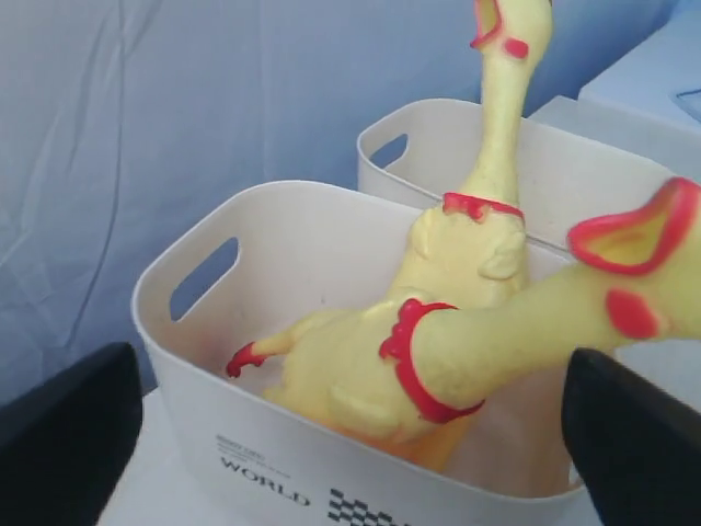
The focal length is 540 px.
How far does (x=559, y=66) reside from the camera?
3.913ft

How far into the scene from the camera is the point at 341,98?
64.9 centimetres

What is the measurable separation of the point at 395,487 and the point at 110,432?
0.596 feet

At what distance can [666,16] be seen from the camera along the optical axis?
168.0 centimetres

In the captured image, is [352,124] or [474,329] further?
[352,124]

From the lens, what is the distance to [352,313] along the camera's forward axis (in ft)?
0.848

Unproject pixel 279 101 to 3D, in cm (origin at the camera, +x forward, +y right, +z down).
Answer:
(57.1, -7.3, -14.5)

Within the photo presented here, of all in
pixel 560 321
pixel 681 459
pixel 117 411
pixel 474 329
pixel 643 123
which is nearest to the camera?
pixel 681 459

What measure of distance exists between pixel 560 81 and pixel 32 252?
3.771 ft

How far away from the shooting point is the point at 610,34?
4.478 ft

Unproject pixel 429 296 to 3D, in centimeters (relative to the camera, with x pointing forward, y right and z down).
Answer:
(24.4, 3.7, 2.6)

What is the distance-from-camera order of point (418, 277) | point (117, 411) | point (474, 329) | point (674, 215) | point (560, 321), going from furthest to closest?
point (418, 277) → point (474, 329) → point (560, 321) → point (674, 215) → point (117, 411)

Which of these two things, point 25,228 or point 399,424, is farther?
point 25,228

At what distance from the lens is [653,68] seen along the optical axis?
109.1 cm

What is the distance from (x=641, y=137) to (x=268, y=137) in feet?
2.013

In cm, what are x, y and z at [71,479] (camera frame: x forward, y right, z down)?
(8.4, -4.3, 3.7)

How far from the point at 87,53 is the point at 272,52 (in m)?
0.184

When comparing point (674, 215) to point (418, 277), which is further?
point (418, 277)

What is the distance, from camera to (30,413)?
84mm

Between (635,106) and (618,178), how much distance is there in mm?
542

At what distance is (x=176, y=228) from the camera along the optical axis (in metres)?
0.540

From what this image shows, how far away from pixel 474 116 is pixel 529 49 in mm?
205

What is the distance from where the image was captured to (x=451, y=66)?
2.718 feet
